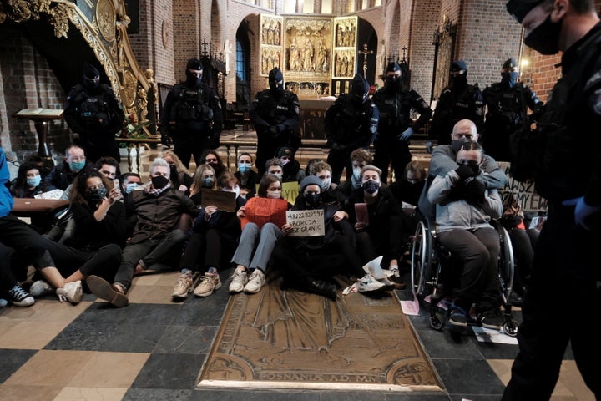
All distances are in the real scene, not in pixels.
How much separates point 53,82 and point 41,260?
6665 millimetres

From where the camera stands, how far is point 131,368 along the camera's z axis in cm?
264

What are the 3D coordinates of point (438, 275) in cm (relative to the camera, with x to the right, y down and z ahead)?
(109, 59, 330)

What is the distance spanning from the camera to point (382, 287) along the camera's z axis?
12.1ft

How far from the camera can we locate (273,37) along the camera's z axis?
22.4m

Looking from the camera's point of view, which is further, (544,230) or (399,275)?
(399,275)

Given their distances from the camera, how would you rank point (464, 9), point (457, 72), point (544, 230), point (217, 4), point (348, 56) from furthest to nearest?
1. point (348, 56)
2. point (217, 4)
3. point (464, 9)
4. point (457, 72)
5. point (544, 230)

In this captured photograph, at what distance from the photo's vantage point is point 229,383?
2.49 metres

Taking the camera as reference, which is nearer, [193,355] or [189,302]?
[193,355]

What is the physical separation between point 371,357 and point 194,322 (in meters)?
1.37

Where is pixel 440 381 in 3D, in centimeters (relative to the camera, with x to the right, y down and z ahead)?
(85, 110, 254)

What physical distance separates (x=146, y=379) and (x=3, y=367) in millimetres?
938

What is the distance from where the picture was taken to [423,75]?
16297 mm

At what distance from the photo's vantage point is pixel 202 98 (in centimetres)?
579

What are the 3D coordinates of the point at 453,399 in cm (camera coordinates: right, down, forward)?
(88, 114, 239)

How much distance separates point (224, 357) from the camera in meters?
2.77

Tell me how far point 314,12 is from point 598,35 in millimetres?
25128

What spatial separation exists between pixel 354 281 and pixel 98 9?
7.34 m

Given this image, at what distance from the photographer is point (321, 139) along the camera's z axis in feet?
34.7

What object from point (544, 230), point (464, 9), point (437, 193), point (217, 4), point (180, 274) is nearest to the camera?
point (544, 230)

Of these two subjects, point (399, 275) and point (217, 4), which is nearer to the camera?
point (399, 275)

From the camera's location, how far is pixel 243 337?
9.94 feet

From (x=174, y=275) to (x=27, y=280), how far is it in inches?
53.1
